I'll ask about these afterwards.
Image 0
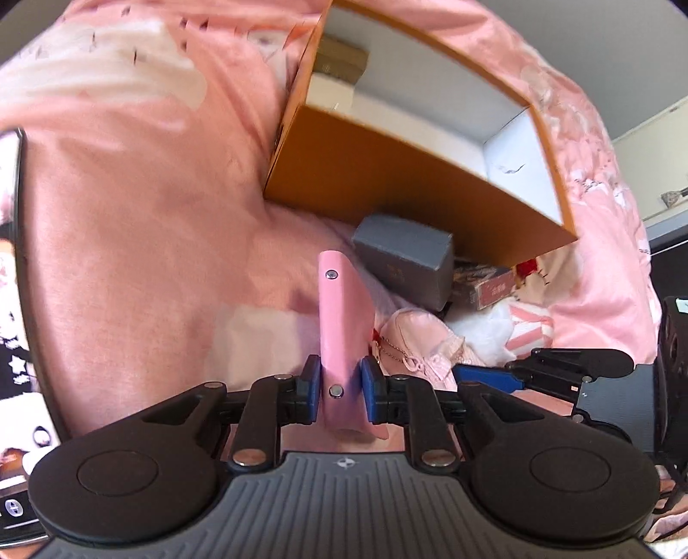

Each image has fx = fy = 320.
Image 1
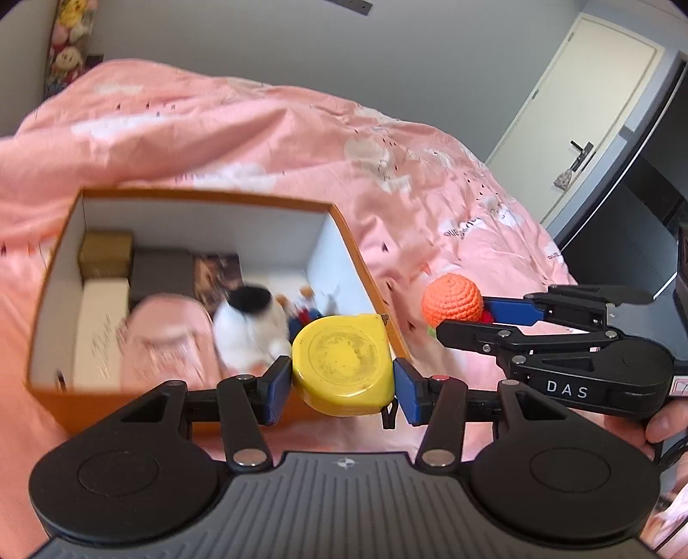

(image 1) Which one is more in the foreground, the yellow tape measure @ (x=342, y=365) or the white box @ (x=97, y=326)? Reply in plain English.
Out of the yellow tape measure @ (x=342, y=365) and the white box @ (x=97, y=326), closest to the camera is the yellow tape measure.
